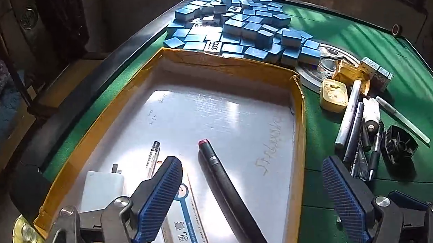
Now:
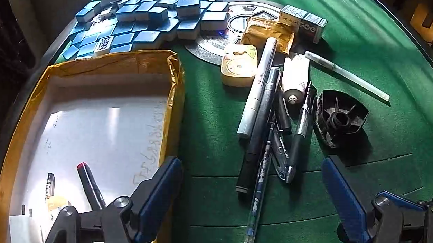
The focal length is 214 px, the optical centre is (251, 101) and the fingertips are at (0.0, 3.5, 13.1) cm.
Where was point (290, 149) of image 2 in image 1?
[370, 160]
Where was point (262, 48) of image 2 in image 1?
[350, 86]
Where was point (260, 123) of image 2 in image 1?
[353, 138]
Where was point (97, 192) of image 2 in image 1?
[222, 166]
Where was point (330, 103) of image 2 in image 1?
[393, 135]
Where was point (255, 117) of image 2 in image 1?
[349, 134]
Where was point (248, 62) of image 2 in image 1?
[341, 94]
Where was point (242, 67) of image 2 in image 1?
[337, 97]
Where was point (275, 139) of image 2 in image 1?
[359, 152]
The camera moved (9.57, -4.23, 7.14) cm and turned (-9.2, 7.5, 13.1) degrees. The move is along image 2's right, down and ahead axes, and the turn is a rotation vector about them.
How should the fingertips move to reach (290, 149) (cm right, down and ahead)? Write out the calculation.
In image 1: (370, 160)
Lens distortion: too large to triangulate
Depth ≈ 19.6 cm
Right of the camera ≈ 3.6 cm
Down from the camera ≈ 4.6 cm
Offset = (right, down, depth) − fingertips = (3.6, 4.6, 19.6) − (0.0, 3.5, 13.1) = (3.6, 1.1, 6.5) cm
Would closing now pinch that exact spot? no
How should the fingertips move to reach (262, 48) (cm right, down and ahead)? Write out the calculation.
In image 1: (350, 86)
Lens distortion: too large to triangulate
Depth ≈ 29.7 cm
Right of the camera ≈ 1.6 cm
Down from the camera ≈ -7.6 cm
Offset = (right, down, depth) − fingertips = (1.6, -7.6, 29.7) − (0.0, 3.5, 13.1) = (1.6, -11.1, 16.6) cm
Would closing now pinch that exact spot? no
